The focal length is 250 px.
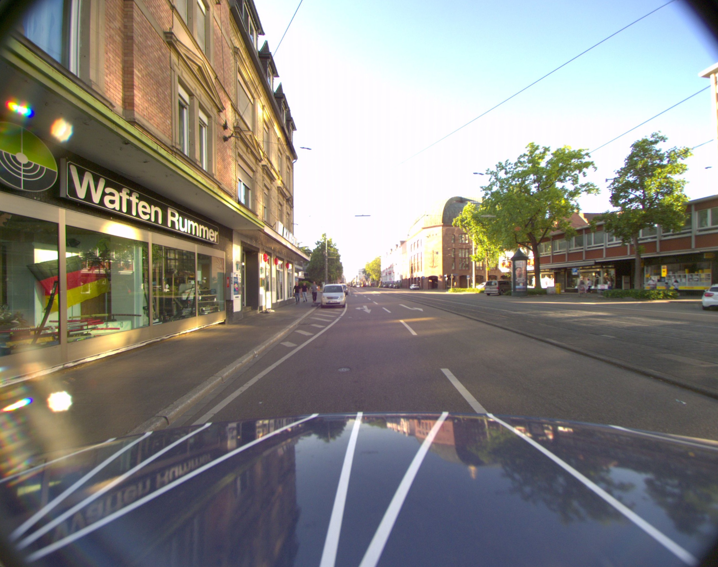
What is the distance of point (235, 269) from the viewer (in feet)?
33.8

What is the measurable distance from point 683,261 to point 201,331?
1473 inches

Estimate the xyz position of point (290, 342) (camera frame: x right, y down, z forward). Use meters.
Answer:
(-2.08, 1.67, 7.54)

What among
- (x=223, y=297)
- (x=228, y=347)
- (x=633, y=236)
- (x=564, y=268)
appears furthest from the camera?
(x=564, y=268)

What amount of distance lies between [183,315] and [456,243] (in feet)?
208

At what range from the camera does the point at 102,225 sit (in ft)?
15.5

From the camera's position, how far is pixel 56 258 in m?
4.74

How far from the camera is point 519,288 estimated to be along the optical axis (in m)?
27.8

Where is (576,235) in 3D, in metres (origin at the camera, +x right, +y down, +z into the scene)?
(24.28, -5.76, 28.38)

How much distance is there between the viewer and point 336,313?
14.4 m

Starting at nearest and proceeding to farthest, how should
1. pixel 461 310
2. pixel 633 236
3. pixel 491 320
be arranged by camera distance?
pixel 491 320
pixel 461 310
pixel 633 236

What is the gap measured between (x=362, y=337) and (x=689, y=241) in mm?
30925

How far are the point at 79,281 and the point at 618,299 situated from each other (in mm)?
31452

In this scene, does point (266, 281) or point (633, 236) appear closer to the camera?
point (266, 281)

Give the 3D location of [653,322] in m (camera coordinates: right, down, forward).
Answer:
(10.78, 1.32, 9.28)

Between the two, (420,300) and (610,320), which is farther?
(420,300)

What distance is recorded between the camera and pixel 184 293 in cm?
834

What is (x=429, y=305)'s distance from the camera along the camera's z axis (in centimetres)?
1681

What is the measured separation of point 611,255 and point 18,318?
3999 centimetres

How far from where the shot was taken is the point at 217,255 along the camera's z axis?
348 inches

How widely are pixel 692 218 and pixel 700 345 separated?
83.8 feet

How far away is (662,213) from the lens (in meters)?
20.0
